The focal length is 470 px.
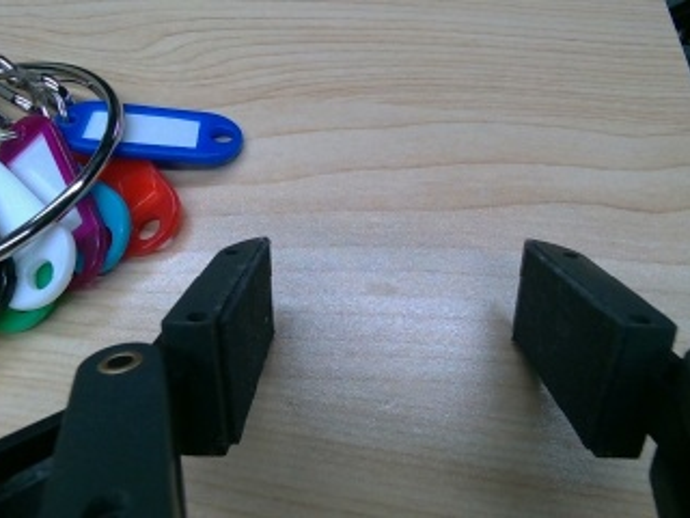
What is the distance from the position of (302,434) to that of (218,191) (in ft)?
0.22

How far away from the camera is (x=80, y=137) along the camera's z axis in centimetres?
12.2

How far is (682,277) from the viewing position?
0.12 m

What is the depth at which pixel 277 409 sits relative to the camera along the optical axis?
0.334 ft

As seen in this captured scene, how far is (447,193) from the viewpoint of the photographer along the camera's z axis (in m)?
0.13

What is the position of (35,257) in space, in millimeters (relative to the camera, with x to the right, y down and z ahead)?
(-68, 0, 104)

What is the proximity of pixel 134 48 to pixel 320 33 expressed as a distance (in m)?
0.06

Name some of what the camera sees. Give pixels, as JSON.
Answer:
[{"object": "steel ring", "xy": [89, 173]}]

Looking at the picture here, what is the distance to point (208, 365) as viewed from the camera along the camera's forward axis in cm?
6.7

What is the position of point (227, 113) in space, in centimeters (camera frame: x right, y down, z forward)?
(-3.5, -4.4, 14.2)

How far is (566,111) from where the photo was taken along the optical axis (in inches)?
5.58

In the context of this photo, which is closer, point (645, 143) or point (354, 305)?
point (354, 305)

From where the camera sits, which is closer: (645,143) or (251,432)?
(251,432)

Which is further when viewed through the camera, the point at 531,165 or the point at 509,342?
the point at 531,165

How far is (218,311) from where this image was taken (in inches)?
2.66

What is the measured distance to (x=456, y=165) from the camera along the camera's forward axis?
132 mm

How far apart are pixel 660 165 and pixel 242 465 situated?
137 millimetres
